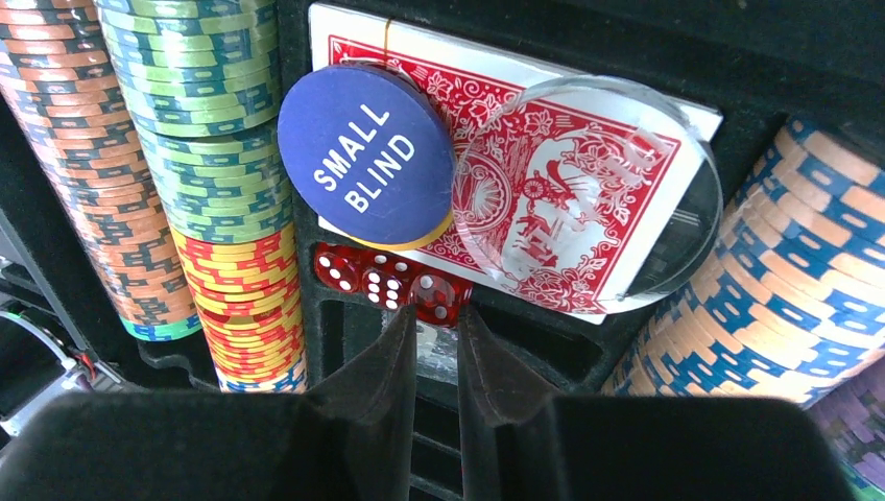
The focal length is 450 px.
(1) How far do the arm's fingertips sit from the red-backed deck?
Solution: 60 millimetres
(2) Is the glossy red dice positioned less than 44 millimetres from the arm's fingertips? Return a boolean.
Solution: true
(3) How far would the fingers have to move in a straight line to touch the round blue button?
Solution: 61 millimetres
